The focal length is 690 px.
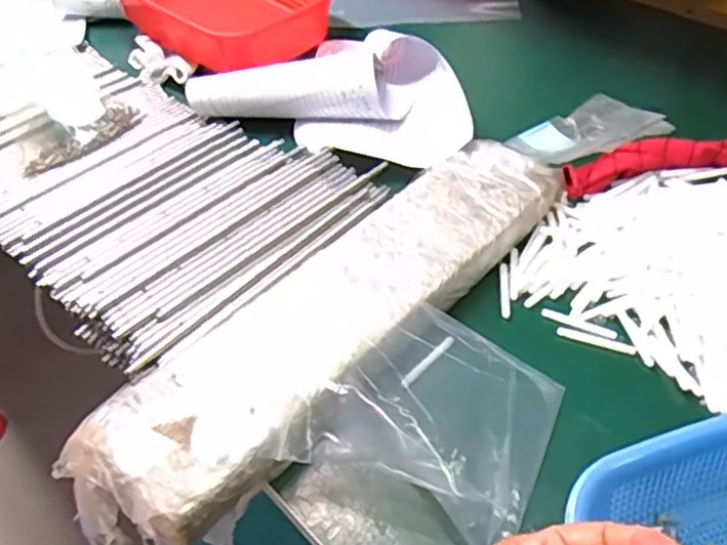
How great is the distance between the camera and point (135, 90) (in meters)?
0.851

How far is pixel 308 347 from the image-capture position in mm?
496

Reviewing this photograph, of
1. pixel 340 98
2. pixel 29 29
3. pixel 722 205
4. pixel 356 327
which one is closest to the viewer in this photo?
pixel 356 327

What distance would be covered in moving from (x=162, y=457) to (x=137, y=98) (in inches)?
21.41

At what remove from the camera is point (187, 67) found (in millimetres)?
868

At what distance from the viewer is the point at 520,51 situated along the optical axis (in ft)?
3.017

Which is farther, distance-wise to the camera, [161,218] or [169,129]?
[169,129]

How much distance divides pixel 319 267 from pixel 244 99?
306 mm

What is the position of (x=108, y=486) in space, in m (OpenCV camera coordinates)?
(-0.159, 0.133, 0.433)

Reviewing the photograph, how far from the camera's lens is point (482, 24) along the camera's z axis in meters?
0.963

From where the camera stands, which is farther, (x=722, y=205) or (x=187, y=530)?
(x=722, y=205)

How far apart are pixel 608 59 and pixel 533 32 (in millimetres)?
110

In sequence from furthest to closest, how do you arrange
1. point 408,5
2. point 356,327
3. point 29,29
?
point 408,5 > point 29,29 > point 356,327

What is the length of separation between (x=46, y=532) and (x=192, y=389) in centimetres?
113.6

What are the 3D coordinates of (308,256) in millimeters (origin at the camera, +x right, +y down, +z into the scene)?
(-46, -13, 569)

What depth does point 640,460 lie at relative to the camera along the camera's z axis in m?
0.380

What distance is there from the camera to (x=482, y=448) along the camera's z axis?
0.459 m

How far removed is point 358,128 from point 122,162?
25.5 cm

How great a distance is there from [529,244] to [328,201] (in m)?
0.183

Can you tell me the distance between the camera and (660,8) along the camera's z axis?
0.889m

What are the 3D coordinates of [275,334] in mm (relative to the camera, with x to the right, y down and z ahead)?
(-65, 46, 508)

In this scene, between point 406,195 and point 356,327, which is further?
point 406,195

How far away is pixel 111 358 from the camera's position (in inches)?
21.34
